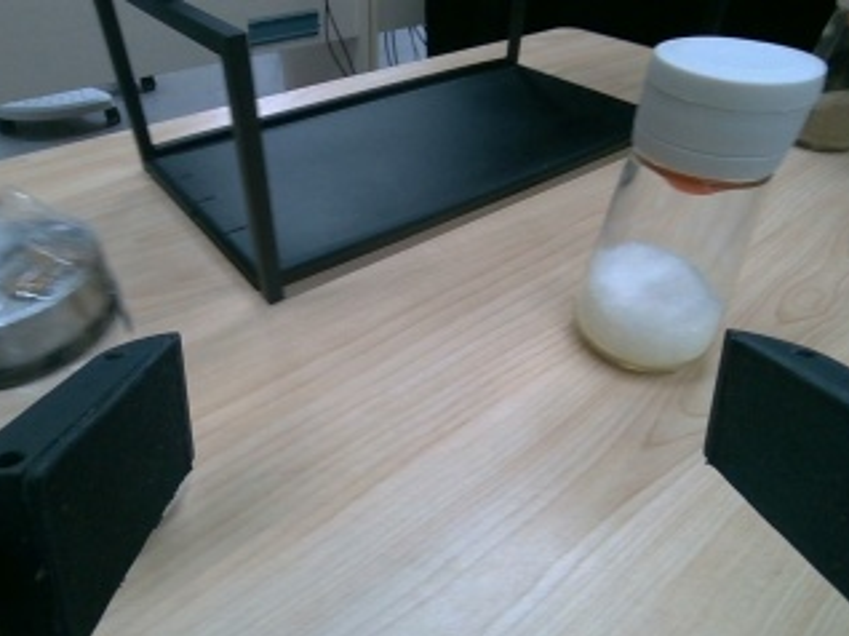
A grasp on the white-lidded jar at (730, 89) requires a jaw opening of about 5.2 centimetres.
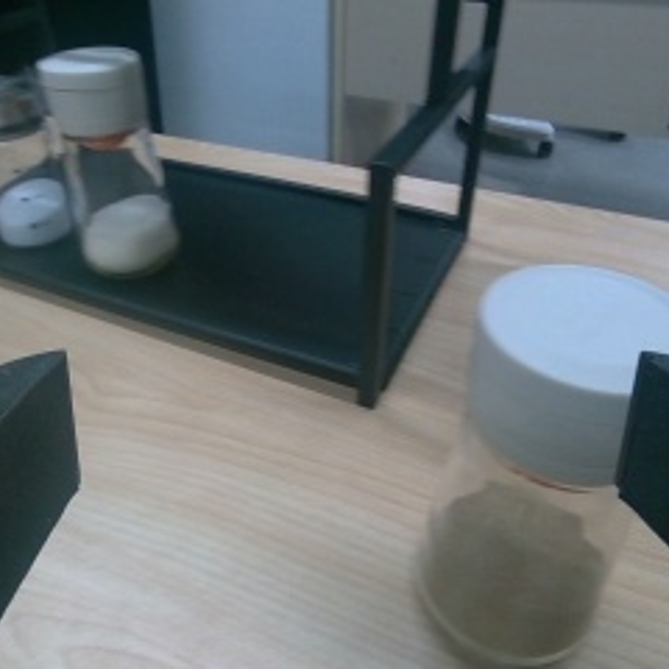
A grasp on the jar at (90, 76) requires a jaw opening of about 5.4 centimetres.
